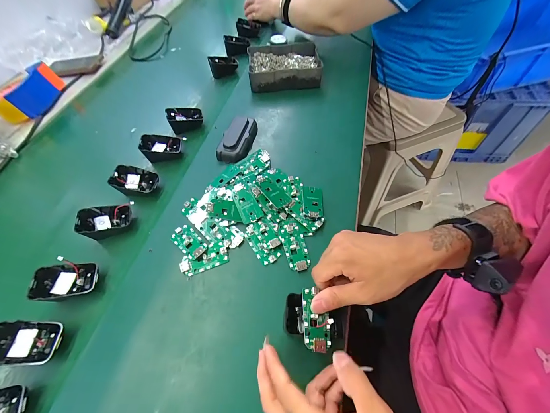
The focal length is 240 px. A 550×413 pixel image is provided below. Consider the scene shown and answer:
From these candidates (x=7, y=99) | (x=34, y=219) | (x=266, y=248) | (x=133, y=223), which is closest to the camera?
(x=266, y=248)

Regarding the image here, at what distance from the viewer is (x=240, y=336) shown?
28.7 centimetres

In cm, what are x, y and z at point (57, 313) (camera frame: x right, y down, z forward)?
(-28.9, 14.3, 32.1)

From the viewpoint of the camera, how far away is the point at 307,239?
1.137 feet

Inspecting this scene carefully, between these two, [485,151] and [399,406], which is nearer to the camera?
[399,406]

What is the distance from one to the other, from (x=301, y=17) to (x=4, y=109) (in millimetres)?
748

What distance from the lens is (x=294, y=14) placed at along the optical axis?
2.048ft

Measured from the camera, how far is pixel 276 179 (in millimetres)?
400

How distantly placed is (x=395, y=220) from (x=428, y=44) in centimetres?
74.7

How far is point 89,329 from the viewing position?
12.29 inches

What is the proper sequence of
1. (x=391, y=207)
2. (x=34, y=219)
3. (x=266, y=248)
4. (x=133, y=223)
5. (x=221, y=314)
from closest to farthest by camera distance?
(x=221, y=314)
(x=266, y=248)
(x=133, y=223)
(x=34, y=219)
(x=391, y=207)

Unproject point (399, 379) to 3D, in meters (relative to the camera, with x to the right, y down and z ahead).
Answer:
(0.223, 0.309, 0.432)

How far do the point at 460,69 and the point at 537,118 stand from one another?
2.605 ft

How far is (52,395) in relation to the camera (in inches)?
10.96

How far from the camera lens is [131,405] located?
0.843 ft

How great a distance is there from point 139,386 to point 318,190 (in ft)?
1.10

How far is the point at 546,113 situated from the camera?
1.03 meters

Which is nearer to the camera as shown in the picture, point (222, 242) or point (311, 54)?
point (222, 242)

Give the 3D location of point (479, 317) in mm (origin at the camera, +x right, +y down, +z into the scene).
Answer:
(294, 159, 348)

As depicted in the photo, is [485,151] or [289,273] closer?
[289,273]

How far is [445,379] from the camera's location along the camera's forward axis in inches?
13.81

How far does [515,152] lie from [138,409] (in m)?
1.72

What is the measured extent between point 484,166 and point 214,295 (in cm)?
154.8
